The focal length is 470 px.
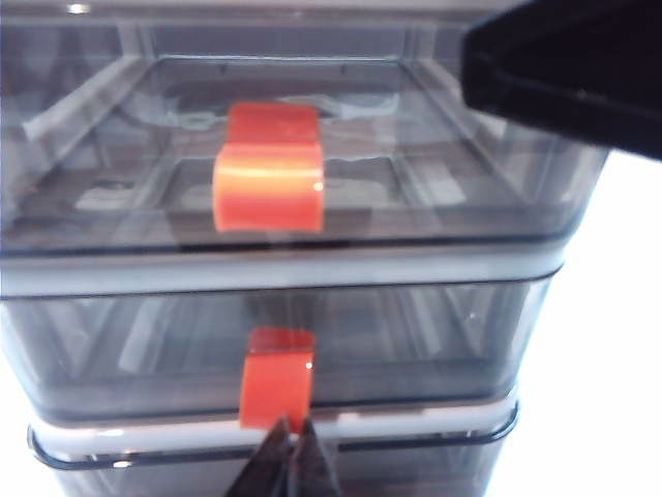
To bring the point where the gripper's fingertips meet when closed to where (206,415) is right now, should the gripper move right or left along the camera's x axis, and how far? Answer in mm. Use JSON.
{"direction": "left", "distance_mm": 24}

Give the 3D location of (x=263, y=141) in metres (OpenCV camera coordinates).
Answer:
(-0.013, -0.018, 0.078)

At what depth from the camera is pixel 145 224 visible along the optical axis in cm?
9.0

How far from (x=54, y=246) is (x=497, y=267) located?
97 mm

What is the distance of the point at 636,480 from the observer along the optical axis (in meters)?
0.168

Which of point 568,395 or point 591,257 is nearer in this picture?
point 568,395

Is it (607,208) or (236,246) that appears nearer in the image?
(236,246)

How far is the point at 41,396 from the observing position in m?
0.119

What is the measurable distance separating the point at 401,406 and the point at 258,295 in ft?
0.186

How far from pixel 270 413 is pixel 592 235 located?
0.944 ft

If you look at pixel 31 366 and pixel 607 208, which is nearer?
pixel 31 366

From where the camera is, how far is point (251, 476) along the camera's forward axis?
7.9 cm

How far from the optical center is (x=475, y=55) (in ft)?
0.227

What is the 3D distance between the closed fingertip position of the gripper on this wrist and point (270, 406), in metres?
0.010

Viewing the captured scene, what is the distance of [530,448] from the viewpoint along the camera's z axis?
0.178 m

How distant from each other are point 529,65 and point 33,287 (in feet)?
0.341

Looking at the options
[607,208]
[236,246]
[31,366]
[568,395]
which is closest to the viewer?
[236,246]

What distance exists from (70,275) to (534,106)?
0.308 ft

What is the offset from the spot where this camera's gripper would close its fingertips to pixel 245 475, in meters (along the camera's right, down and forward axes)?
(-0.006, 0.000, -0.016)

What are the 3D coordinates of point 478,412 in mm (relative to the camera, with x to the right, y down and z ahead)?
(39, 46, 132)

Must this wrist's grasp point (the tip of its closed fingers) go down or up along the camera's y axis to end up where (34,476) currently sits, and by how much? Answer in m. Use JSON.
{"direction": "down", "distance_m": 0.041}

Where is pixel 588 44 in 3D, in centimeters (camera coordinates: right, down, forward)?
(3.2, -2.7, 6.1)

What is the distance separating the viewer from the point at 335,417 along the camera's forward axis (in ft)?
0.422

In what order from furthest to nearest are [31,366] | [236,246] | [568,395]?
[568,395] > [31,366] > [236,246]

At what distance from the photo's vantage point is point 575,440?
0.181 meters

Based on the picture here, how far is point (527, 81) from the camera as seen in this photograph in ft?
0.217

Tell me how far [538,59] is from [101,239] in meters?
0.083
